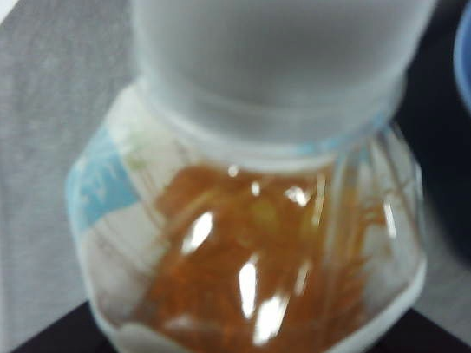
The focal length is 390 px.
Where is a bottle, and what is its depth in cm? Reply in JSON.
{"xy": [278, 84], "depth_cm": 31.1}
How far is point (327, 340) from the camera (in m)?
0.10
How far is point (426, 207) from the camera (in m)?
0.27
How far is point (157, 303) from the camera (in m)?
0.10
